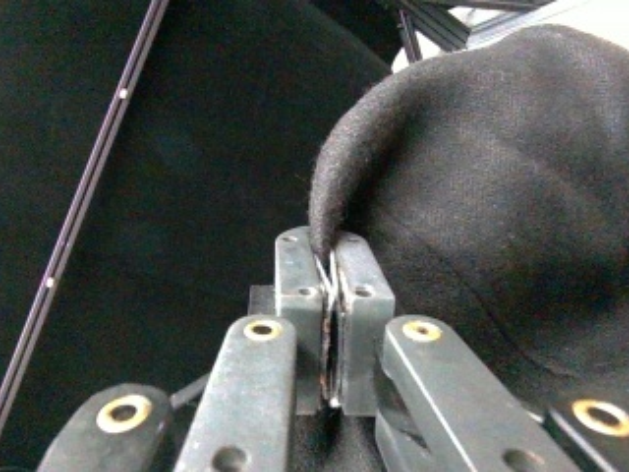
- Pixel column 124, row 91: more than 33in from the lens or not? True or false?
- True.
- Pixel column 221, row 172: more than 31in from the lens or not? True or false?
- True.
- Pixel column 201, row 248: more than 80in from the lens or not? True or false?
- False.
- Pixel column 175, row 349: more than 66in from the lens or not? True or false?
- False.
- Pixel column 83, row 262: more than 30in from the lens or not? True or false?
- True.
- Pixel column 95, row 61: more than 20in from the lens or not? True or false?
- True.
